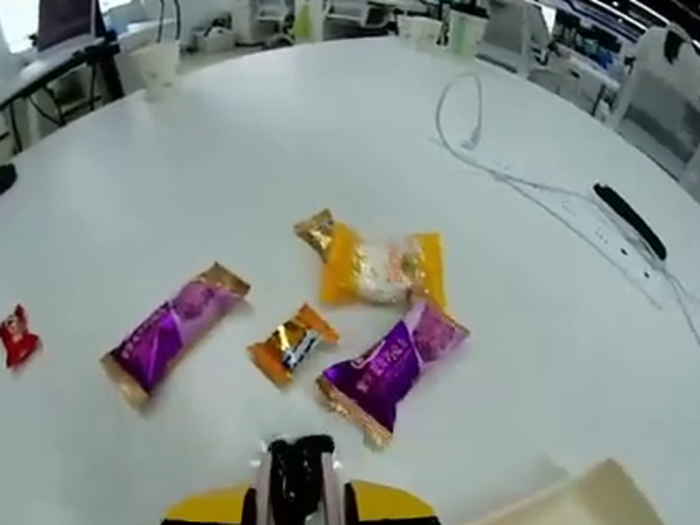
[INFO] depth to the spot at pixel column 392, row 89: 0.467 meters
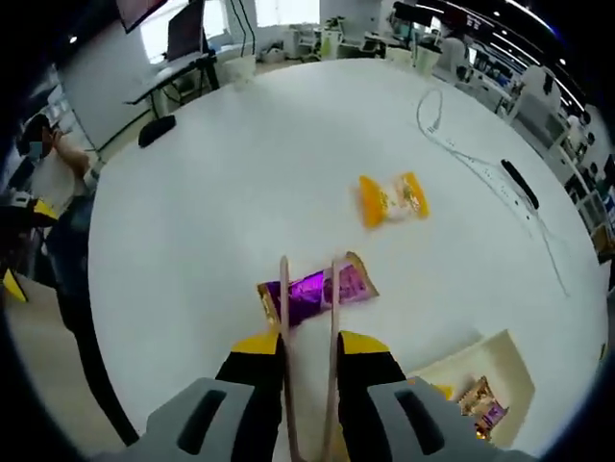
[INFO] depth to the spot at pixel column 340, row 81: 0.378 meters
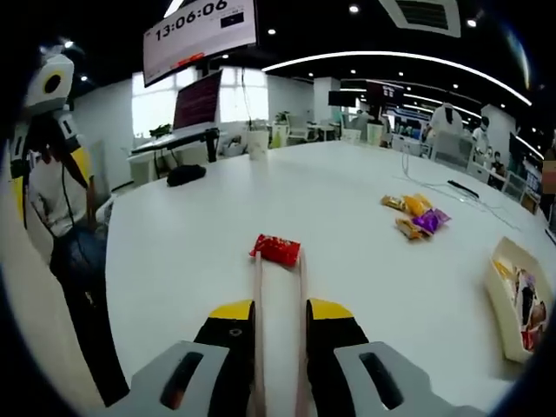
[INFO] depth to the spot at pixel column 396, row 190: 0.312 meters
